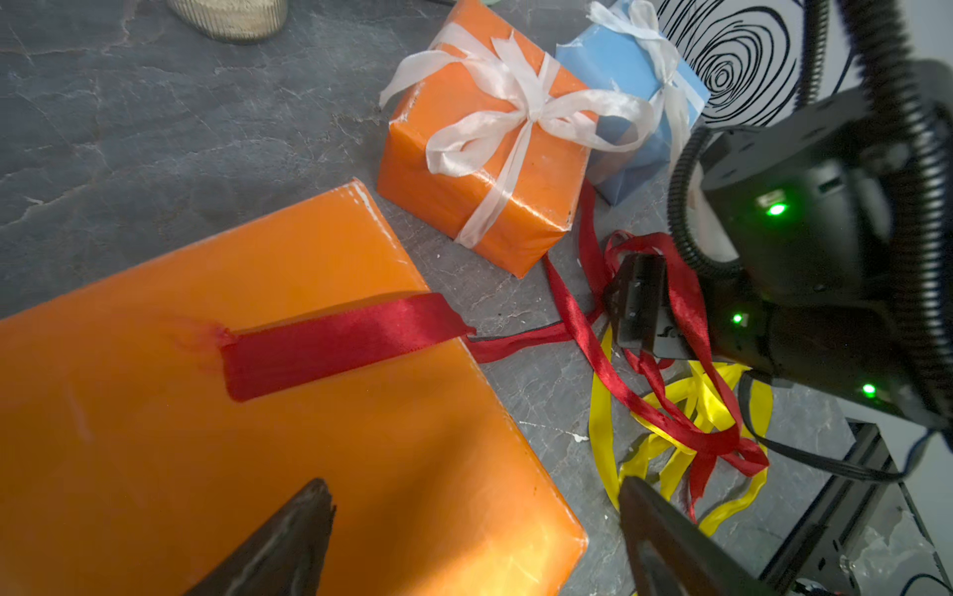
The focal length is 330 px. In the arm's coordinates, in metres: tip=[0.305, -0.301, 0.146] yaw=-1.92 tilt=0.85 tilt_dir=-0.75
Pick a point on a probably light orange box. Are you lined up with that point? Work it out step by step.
Probably light orange box: pixel (147, 470)
Going straight down, the gripper lands at: (438, 472)
Error right in the image ≈ -0.085 m
Error up in the image ≈ 0.005 m
Image right, in the arm's axes = (cos(yaw), sin(yaw)) = (cos(-1.92), sin(-1.92)) = (-0.342, -0.940)
Image up, in the arm's axes = (-sin(yaw), cos(yaw)) = (0.940, -0.342)
Move = error right * image right + error up * image up = -0.085 * (-0.342, -0.940) + 0.005 * (0.940, -0.342) = (0.034, 0.078) m
Goal = tip + move = (0.305, -0.301) + (0.034, 0.078) = (0.339, -0.223) m
Distance to move = sqrt(0.034^2 + 0.078^2) = 0.085 m
Lined up (within 0.02 m)? 0.085 >= 0.02, so no
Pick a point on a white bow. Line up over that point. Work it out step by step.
White bow: pixel (461, 145)
Going straight down, the gripper lands at: (438, 472)
Error right in the image ≈ 0.018 m
Error up in the image ≈ 0.163 m
Image right, in the arm's axes = (cos(yaw), sin(yaw)) = (cos(-1.92), sin(-1.92)) = (-0.342, -0.940)
Image up, in the arm's axes = (-sin(yaw), cos(yaw)) = (0.940, -0.342)
Move = error right * image right + error up * image up = 0.018 * (-0.342, -0.940) + 0.163 * (0.940, -0.342) = (0.147, -0.073) m
Goal = tip + move = (0.305, -0.301) + (0.147, -0.073) = (0.452, -0.374) m
Distance to move = sqrt(0.147^2 + (-0.073)^2) = 0.164 m
Lined up before the move (within 0.02 m)? 0.164 >= 0.02, so no
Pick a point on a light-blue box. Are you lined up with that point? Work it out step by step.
Light-blue box: pixel (607, 58)
Going straight down, the gripper lands at: (438, 472)
Error right in the image ≈ 0.152 m
Error up in the image ≈ 0.294 m
Image right, in the arm's axes = (cos(yaw), sin(yaw)) = (cos(-1.92), sin(-1.92)) = (-0.342, -0.940)
Image up, in the arm's axes = (-sin(yaw), cos(yaw)) = (0.940, -0.342)
Move = error right * image right + error up * image up = 0.152 * (-0.342, -0.940) + 0.294 * (0.940, -0.342) = (0.224, -0.243) m
Goal = tip + move = (0.305, -0.301) + (0.224, -0.243) = (0.529, -0.544) m
Distance to move = sqrt(0.224^2 + (-0.243)^2) = 0.330 m
Lined up (within 0.02 m)? 0.330 >= 0.02, so no
